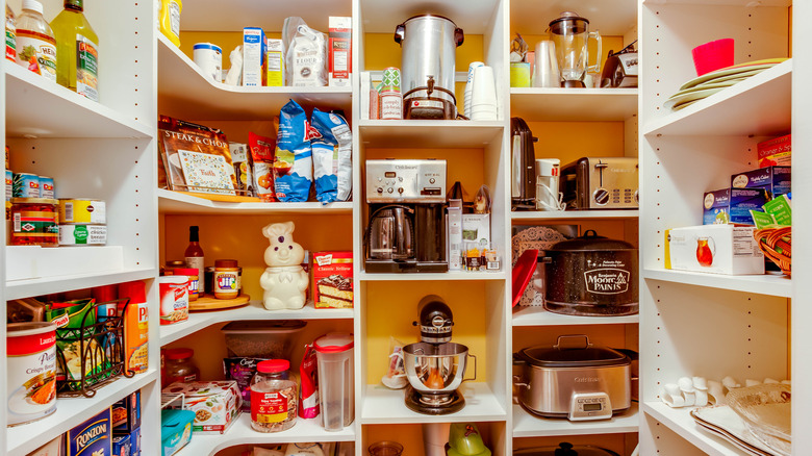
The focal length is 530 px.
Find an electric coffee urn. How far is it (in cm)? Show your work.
Location: (429, 66)
Edge pixels: (428, 15), (429, 118)
Apparent span = √((429 - 428)² + (118 - 15)²) = 103 px
True span ≈ 34.2 cm
Distance from the camera = focal length × true span / apparent span = 530 × 34.2 / 103 = 176.0 cm
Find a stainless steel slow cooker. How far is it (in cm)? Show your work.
Location: (574, 380)
Edge pixels: (515, 376), (631, 384)
Apparent span = √((631 - 515)² + (384 - 376)²) = 116 px
True span ≈ 37.8 cm
Distance from the camera = focal length × true span / apparent span = 530 × 37.8 / 116 = 172.7 cm
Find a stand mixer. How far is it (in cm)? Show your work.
Location: (435, 362)
Edge pixels: (434, 295), (436, 413)
Apparent span = √((436 - 434)² + (413 - 295)²) = 118 px
True span ≈ 38.9 cm
Distance from the camera = focal length × true span / apparent span = 530 × 38.9 / 118 = 174.7 cm
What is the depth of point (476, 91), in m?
1.720
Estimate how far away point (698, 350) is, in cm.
132.4
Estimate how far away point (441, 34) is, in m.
1.764
